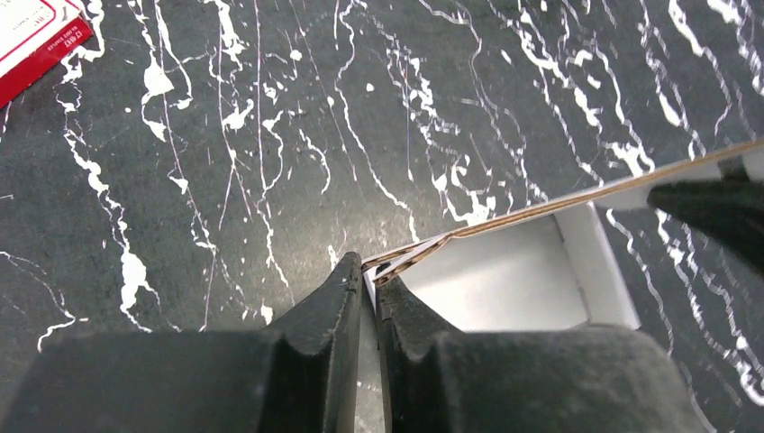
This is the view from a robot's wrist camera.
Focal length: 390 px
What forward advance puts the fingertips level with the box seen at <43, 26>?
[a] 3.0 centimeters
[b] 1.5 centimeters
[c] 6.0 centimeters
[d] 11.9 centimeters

d

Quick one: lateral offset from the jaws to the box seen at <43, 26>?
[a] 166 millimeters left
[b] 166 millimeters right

a

